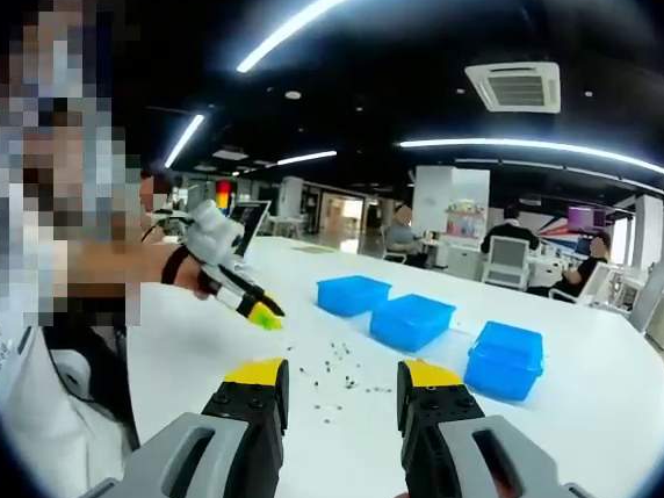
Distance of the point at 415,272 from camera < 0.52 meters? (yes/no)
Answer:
No
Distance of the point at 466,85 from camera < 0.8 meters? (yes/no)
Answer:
No
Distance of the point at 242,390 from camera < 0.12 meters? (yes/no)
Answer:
Yes
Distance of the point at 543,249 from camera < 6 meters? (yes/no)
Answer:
Yes
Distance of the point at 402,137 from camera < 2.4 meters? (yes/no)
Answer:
No
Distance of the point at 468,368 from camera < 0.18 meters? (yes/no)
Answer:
No
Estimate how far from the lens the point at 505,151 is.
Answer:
3.27 meters
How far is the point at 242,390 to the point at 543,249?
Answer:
5.26 meters
